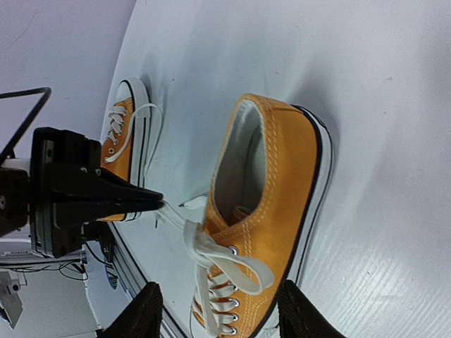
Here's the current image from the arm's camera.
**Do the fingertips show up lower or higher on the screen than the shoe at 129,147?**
lower

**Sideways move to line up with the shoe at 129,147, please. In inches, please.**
6 inches to the left

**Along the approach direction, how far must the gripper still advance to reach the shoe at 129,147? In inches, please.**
11 inches

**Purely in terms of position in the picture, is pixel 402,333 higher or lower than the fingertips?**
lower

